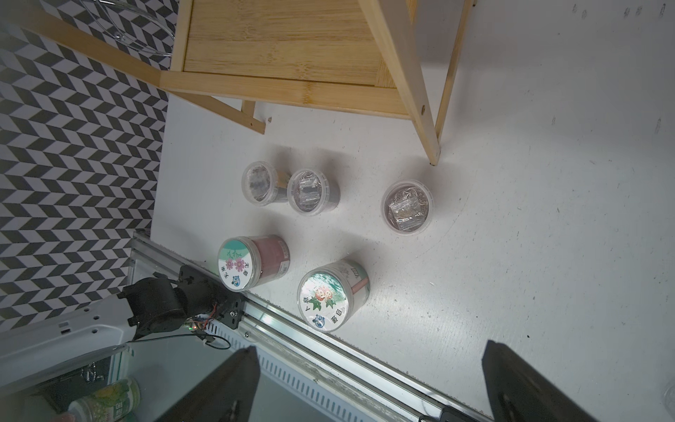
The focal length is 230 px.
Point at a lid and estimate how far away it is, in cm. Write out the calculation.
Pixel: (324, 298)
Edges: (305, 276), (341, 323)
Span in the image = √((341 - 305)² + (323 - 276)²) = 59 px
Real span ≈ 7.7 cm
Depth = focal length × real span / span in the image = 230 × 7.7 / 59 = 30.0 cm
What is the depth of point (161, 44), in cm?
56.9
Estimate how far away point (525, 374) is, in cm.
7.3
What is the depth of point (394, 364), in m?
0.37
